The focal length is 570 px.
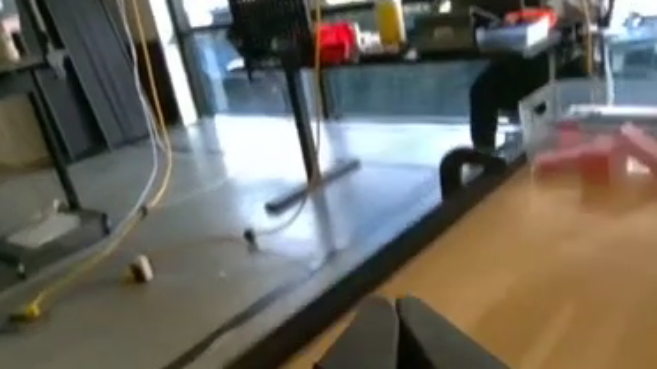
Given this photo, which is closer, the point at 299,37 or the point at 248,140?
the point at 299,37

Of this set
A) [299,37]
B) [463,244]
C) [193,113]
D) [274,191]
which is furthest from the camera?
[193,113]

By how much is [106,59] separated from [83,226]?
1978 mm

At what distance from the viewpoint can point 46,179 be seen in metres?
4.223

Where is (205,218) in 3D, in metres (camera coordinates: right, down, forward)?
(-0.683, 0.192, 3.205)

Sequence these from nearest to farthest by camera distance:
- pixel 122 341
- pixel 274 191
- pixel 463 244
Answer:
pixel 463 244, pixel 122 341, pixel 274 191

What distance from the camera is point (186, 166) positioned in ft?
14.162

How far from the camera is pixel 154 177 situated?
4162 millimetres

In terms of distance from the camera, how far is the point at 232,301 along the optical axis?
2.247m

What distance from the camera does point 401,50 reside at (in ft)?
7.568

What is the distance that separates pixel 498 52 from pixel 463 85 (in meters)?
1.857

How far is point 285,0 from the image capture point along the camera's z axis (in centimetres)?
252.4

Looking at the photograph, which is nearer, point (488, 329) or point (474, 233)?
point (488, 329)

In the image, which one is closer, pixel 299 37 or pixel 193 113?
pixel 299 37

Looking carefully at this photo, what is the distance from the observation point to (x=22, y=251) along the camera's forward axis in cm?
293.4

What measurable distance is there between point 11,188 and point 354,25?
9.676 feet

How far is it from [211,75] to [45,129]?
2314 mm

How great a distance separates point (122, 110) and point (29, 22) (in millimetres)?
2129

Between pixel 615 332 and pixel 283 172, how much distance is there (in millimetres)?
3442

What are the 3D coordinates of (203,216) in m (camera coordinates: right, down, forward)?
(-0.700, 0.184, 3.241)

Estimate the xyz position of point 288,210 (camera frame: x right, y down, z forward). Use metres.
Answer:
(-0.213, 0.148, 3.104)

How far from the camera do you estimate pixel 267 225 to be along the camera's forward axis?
2.958 metres

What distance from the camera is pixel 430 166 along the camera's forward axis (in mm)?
3331
